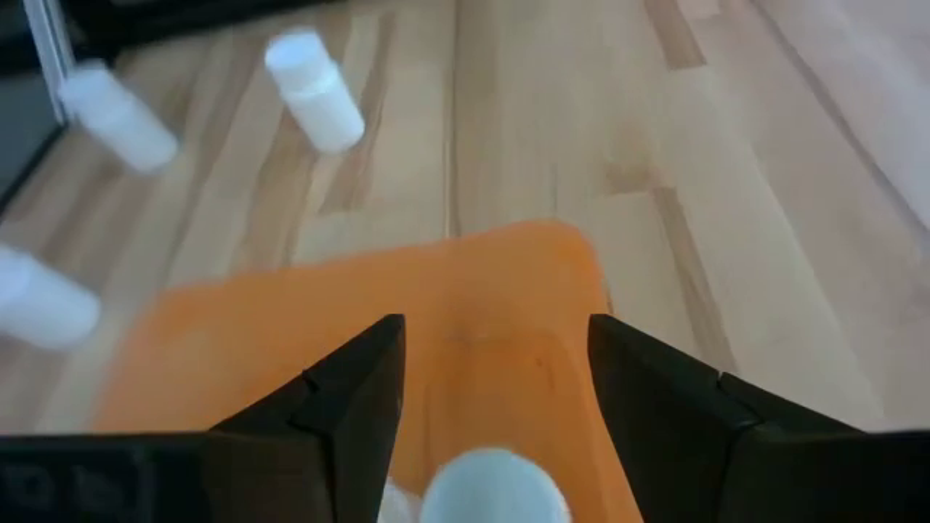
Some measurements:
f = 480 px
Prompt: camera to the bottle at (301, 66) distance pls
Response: The bottle at (301, 66) sits about 284 mm away.

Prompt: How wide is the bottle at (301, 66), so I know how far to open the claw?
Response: Close to 40 mm.

